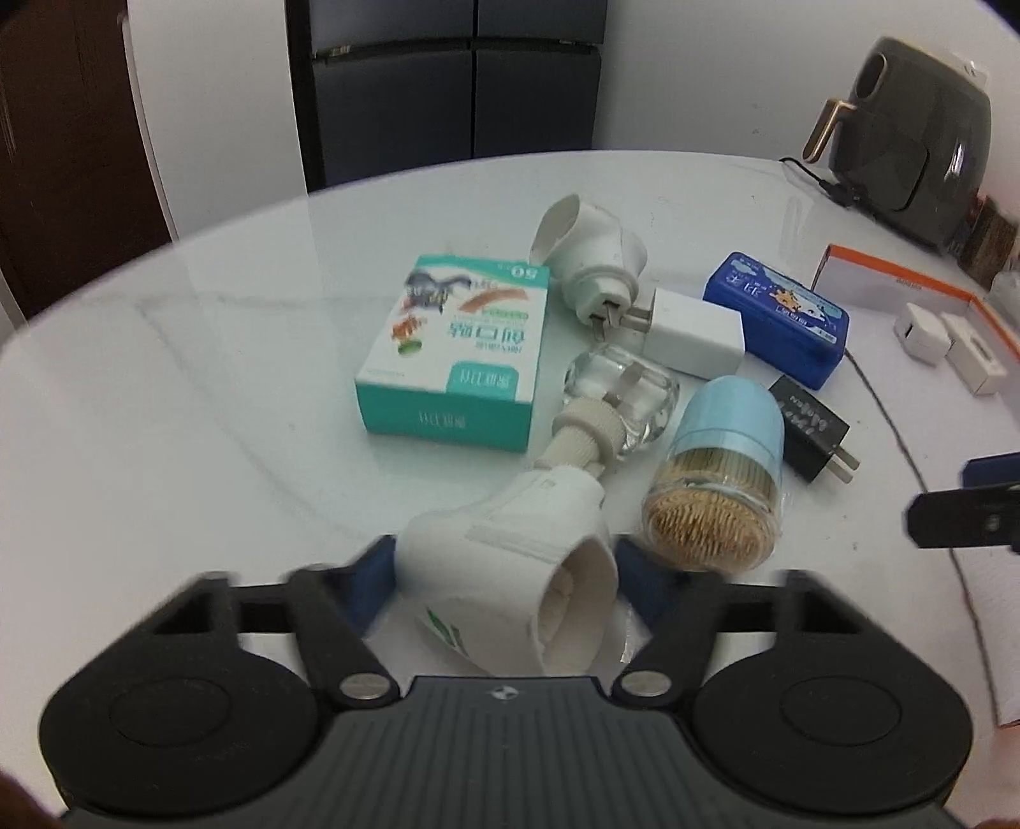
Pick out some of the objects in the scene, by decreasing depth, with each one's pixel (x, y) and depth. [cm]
1. black refrigerator: [381, 87], 86.7 cm
2. blue box: [786, 325], 22.3 cm
3. white charger: [701, 338], 21.4 cm
4. teal bandage box: [455, 359], 18.4 cm
5. black charger: [814, 434], 18.4 cm

